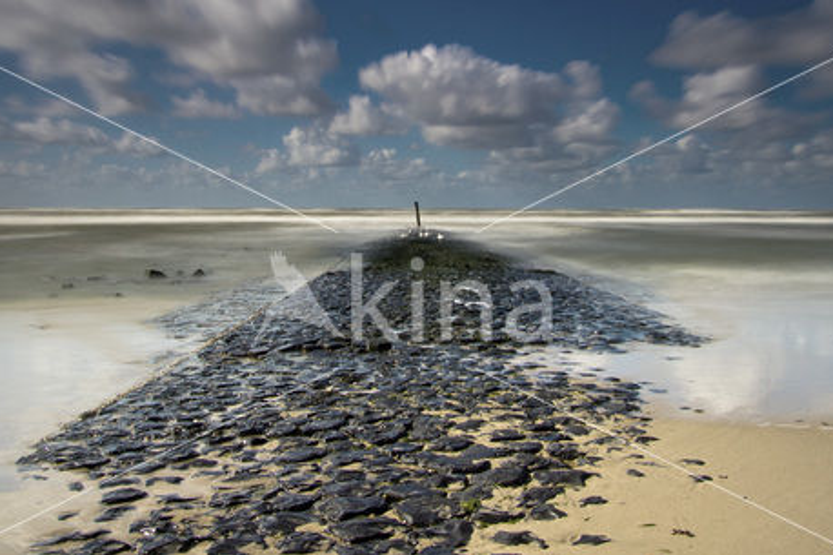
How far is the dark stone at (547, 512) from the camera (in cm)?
442.2
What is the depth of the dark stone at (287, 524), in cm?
426.2
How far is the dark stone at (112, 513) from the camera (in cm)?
448.8
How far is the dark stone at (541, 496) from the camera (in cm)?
469.5
